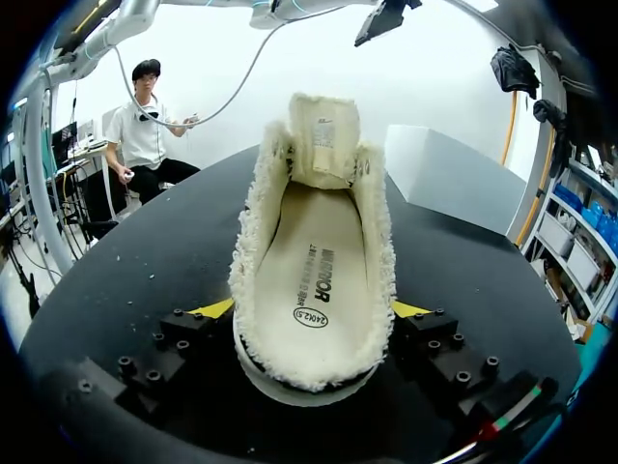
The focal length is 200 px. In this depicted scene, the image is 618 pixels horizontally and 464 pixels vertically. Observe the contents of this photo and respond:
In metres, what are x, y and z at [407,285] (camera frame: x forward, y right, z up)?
(0.155, 0.082, -0.047)

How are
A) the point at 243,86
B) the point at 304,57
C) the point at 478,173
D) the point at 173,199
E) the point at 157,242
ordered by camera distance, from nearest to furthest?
the point at 157,242 < the point at 173,199 < the point at 478,173 < the point at 304,57 < the point at 243,86

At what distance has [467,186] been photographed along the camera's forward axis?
28.5 cm

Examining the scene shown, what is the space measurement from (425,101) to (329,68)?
692mm

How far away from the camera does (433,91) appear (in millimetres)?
963

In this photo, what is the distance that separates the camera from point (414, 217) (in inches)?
11.26

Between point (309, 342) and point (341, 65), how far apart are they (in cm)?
152.9

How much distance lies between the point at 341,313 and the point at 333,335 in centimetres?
1.4

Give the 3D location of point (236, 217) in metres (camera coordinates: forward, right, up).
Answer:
(0.208, -0.080, 0.013)

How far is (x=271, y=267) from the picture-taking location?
114 millimetres

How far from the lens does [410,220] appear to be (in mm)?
271

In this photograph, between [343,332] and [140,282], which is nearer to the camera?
[343,332]

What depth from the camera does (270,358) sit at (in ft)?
0.20

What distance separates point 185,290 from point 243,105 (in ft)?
5.02

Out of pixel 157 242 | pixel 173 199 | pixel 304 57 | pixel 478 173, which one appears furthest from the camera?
pixel 304 57

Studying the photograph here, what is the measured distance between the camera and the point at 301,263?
121 millimetres

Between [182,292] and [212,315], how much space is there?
0.06m

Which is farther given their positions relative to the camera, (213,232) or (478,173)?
(478,173)

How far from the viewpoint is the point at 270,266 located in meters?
0.11

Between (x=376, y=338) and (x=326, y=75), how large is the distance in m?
1.50

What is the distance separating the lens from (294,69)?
3.564 feet

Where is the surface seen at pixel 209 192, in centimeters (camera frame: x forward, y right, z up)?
(25.6, -14.1, 5.2)

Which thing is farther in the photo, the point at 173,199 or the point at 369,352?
the point at 173,199
